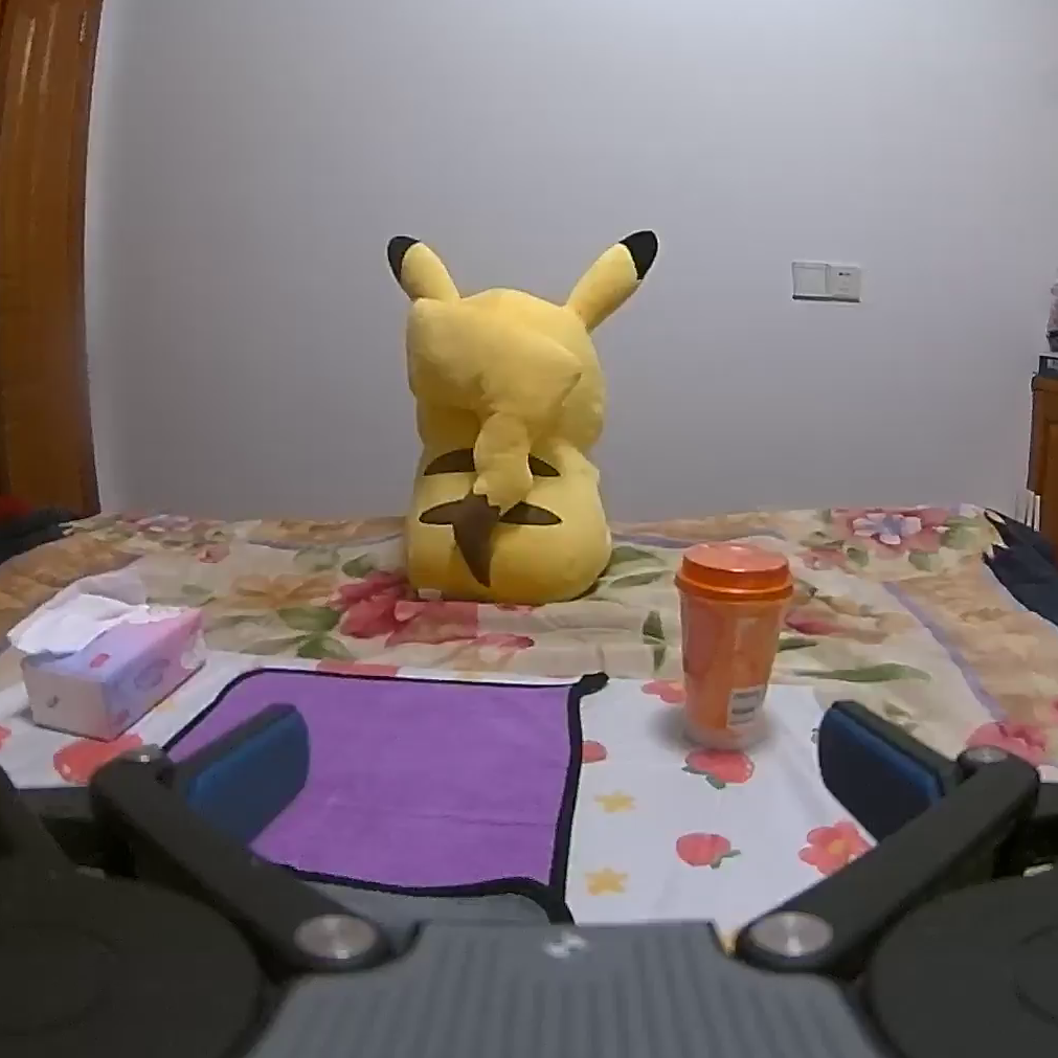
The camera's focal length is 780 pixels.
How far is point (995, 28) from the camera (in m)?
1.529
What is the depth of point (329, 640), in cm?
77.0
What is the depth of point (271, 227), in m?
1.788
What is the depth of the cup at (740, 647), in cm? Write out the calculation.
True size ≈ 6.9 cm
Opposite edges: (680, 647), (779, 647)
Size in the image = 779 − 680 = 99 px
Distance = focal length × true size / size in the image = 780 × 6.9 / 99 = 54.4 cm
